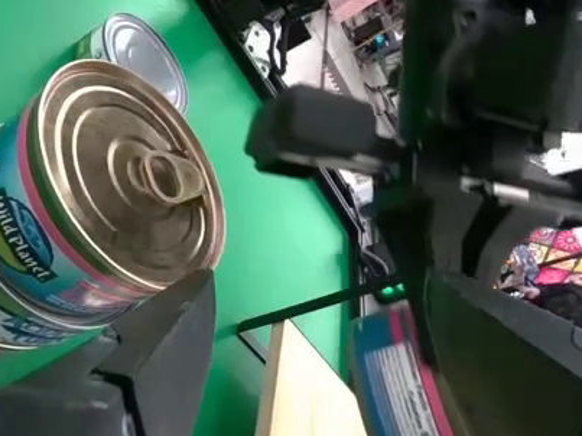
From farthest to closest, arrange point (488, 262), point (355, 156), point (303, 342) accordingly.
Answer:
point (303, 342)
point (488, 262)
point (355, 156)

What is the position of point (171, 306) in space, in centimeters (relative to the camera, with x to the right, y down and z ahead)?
(-2.2, 1.6, 8.5)

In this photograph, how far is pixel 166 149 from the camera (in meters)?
0.17

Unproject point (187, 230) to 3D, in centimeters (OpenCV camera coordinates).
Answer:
(-3.6, 0.4, 15.9)

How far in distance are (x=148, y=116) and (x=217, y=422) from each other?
0.792 feet

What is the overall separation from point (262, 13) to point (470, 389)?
0.54 metres

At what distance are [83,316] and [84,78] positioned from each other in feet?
0.25

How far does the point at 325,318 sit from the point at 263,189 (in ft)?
0.55

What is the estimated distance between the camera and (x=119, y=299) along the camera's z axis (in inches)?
5.69

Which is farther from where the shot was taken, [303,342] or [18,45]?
[303,342]

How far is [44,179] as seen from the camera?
0.12 meters

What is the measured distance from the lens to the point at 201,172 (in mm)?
176

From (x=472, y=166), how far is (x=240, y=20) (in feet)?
1.43

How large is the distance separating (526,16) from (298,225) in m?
0.39

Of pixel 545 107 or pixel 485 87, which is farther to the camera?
pixel 485 87

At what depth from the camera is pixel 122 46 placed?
32.1 cm

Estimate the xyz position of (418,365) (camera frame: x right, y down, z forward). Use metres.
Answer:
(0.057, 0.067, 0.216)

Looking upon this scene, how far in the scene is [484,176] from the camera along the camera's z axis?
20.3 centimetres

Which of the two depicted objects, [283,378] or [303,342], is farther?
[303,342]

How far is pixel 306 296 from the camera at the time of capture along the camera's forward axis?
53.0 centimetres

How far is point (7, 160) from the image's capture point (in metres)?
0.13

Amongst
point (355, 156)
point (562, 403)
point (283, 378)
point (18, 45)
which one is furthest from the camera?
point (283, 378)

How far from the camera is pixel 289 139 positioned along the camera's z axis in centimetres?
17.3
